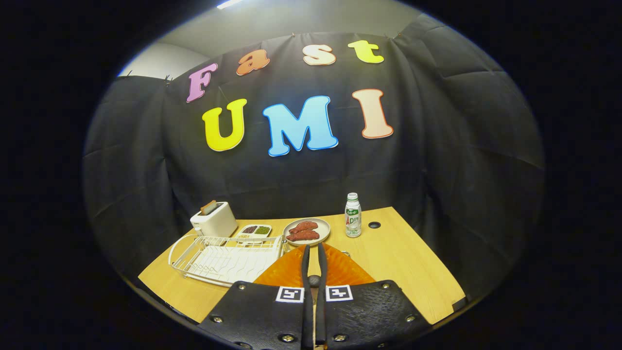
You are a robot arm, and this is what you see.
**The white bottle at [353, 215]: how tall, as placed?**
7.8 inches

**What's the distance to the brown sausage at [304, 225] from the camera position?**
26.8 inches

